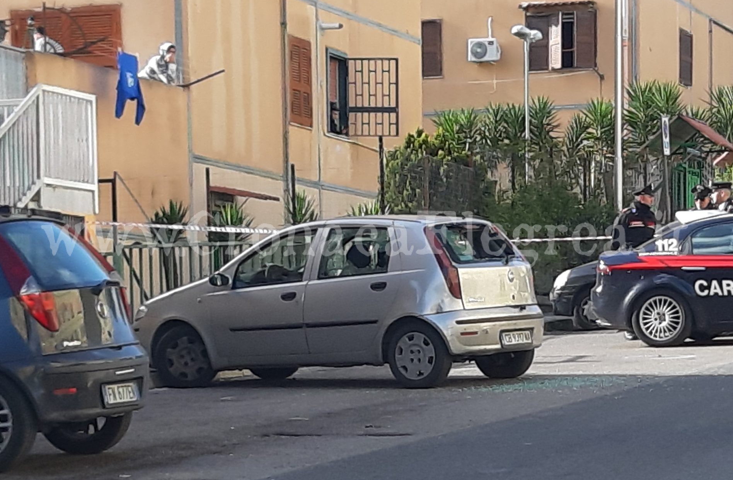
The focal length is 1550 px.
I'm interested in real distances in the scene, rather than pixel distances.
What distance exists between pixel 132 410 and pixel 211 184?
13344 millimetres

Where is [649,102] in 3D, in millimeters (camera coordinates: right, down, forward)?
(5841, -2843, 31975)

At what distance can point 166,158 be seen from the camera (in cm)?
2172

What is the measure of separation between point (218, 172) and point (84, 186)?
5.68m

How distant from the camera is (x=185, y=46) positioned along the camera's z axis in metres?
22.1

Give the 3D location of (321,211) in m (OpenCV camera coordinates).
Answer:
(-0.76, -0.48, 26.45)

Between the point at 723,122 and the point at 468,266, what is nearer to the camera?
the point at 468,266

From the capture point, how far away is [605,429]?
10173 millimetres

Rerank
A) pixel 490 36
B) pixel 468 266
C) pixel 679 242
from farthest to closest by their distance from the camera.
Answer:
1. pixel 490 36
2. pixel 679 242
3. pixel 468 266

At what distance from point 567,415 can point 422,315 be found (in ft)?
8.06

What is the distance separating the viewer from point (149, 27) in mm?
21919

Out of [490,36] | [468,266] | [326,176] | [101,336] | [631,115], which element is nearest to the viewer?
[101,336]

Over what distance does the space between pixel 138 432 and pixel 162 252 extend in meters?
6.75

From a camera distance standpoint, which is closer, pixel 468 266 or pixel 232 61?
pixel 468 266

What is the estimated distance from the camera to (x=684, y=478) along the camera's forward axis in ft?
26.9

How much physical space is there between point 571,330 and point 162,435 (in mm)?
12387

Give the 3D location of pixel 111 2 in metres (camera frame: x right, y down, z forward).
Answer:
(-3.61, -3.36, 21.95)

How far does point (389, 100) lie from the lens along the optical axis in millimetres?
28438

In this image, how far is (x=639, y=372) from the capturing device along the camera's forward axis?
1424 cm

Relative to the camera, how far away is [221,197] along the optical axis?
23.3m

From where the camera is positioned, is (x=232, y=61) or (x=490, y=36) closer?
(x=232, y=61)

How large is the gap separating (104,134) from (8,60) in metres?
2.04

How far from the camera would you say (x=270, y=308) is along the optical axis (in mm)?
13859
